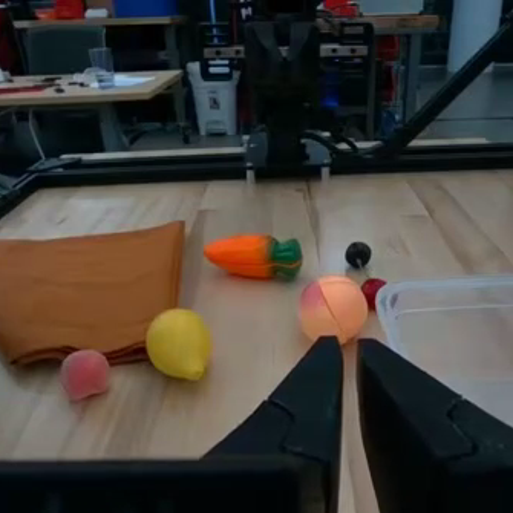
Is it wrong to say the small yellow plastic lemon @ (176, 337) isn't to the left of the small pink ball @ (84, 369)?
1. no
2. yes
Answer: 1.
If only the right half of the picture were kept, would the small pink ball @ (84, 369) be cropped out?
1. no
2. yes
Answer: 2.
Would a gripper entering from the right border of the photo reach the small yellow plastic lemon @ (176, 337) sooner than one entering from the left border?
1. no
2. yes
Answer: 1.
